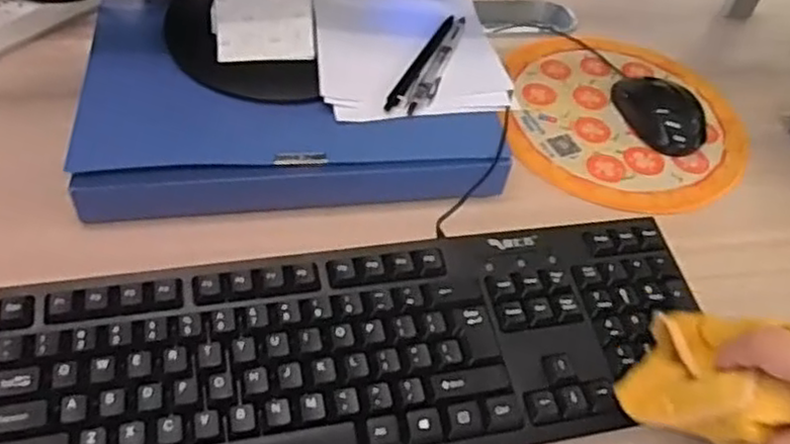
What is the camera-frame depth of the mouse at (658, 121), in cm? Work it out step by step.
Edge pixels: (622, 76), (690, 155)
Actual size across the line of sight ≈ 9.0 cm
Size in the image = √((690 − 622)² + (155 − 76)²) = 104 px
Focal length ≈ 700 px
Depth = focal length × actual size ÷ size in the image = 700 × 9.0 ÷ 104 = 60.6 cm
